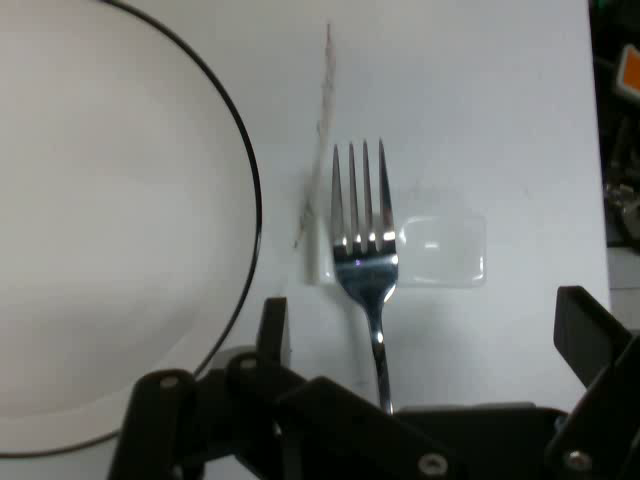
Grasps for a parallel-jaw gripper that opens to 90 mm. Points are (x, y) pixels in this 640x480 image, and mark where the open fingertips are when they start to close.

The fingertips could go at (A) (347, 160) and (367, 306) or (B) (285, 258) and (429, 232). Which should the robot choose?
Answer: B

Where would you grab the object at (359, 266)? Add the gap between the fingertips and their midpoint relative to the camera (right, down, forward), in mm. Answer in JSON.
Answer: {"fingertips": [[306, 278], [415, 270]], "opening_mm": 49, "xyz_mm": [18, 16, 269]}

